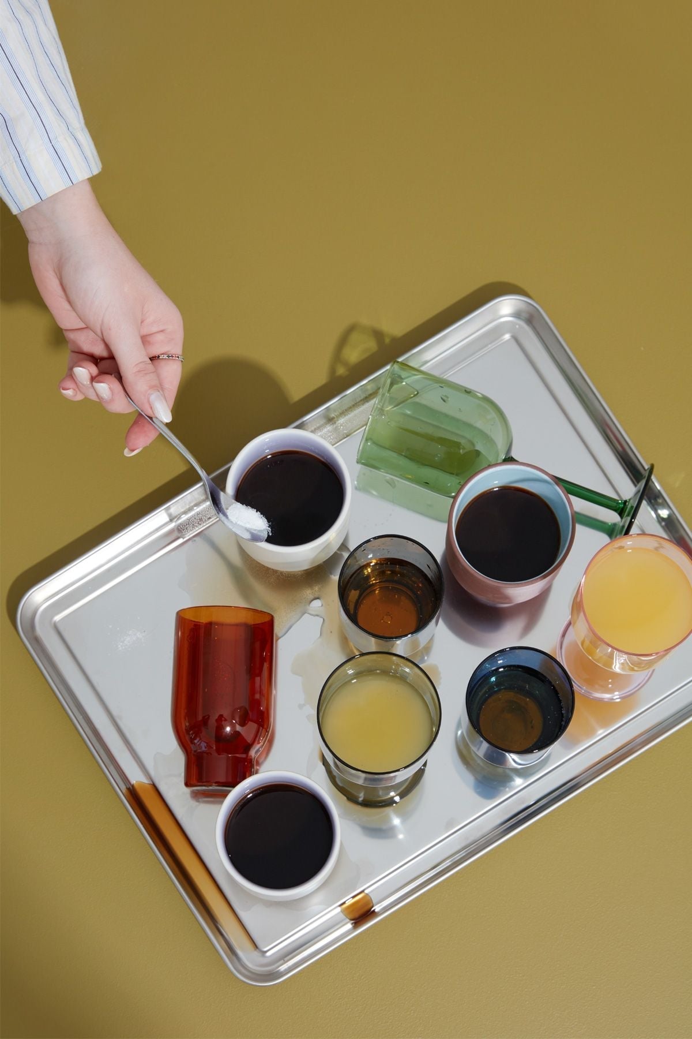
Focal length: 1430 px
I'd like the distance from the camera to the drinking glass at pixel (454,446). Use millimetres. 1004
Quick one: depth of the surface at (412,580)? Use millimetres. 978
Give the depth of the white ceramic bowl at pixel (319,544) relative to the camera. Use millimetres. 925
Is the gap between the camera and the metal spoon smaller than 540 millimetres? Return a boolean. False
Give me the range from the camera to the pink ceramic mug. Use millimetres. 949
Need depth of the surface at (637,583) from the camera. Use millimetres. 956
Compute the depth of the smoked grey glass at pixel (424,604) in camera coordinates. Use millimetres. 973
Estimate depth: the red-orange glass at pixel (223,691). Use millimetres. 962
